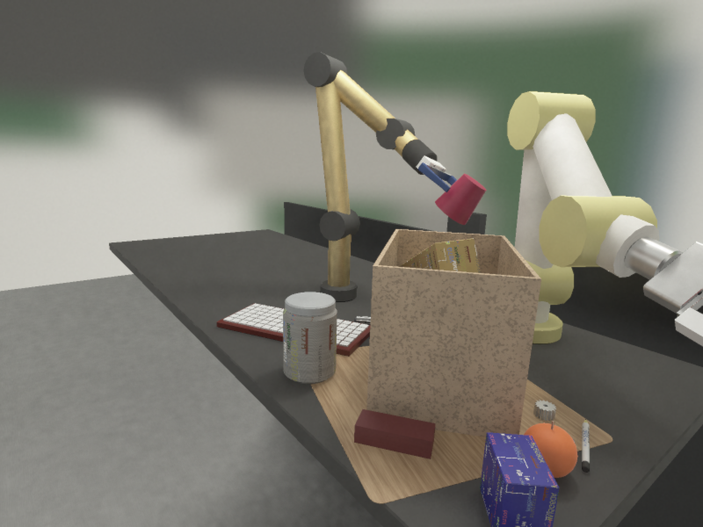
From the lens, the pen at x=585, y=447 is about 53.5 centimeters away.
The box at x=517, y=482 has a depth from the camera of 38.7 centimeters.
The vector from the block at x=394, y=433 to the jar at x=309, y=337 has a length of 19.9 centimeters.
